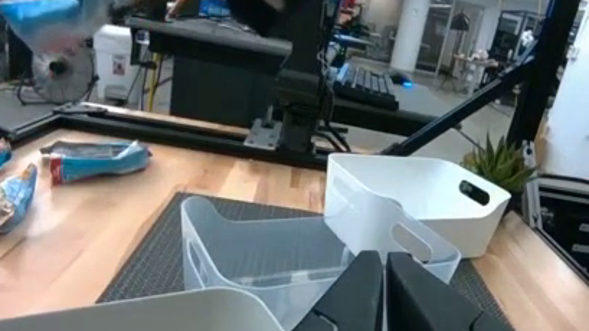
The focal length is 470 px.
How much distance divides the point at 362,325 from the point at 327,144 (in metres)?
0.77

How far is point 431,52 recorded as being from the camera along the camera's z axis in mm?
4040

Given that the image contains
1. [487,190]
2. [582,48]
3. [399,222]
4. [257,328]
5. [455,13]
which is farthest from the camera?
[455,13]

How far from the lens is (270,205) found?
1.970 feet

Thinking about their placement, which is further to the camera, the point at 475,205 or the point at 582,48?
the point at 582,48

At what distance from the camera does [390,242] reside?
0.42 meters

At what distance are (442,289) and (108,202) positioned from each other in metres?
0.52

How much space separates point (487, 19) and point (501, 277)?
3890mm

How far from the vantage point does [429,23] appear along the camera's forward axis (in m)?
4.04

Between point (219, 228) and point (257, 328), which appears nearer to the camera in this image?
point (257, 328)

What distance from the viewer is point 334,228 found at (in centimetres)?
49.4

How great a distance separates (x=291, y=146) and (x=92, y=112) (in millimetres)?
339

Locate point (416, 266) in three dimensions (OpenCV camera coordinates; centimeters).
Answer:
(2.5, 2.1, 9.3)

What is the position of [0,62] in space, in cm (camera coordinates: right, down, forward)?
(-206.9, -72.4, 354.5)

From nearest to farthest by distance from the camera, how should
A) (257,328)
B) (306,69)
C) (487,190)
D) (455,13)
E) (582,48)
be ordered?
1. (257,328)
2. (487,190)
3. (306,69)
4. (582,48)
5. (455,13)

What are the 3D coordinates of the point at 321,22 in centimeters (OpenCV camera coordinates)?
(4.2, -20.9, 69.3)

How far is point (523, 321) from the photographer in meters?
0.42

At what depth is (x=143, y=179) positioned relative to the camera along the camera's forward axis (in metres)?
0.61

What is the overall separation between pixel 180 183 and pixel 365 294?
22.02 inches

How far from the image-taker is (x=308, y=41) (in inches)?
27.77

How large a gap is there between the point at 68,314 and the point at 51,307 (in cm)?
16.8

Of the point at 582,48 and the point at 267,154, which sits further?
the point at 582,48

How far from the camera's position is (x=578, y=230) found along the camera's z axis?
79.7 centimetres
